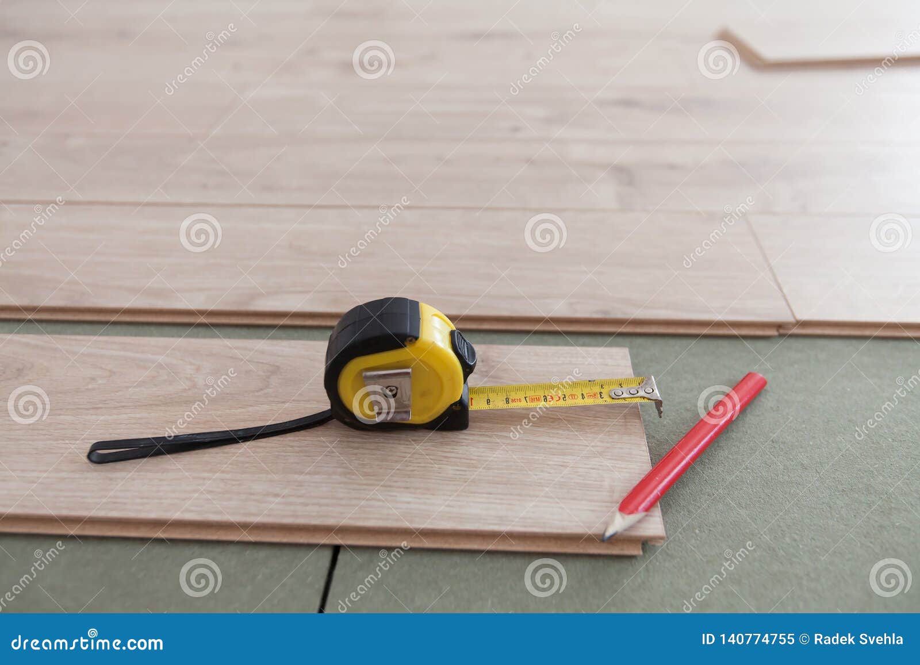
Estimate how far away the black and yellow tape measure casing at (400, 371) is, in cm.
69.1
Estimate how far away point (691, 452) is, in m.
0.72
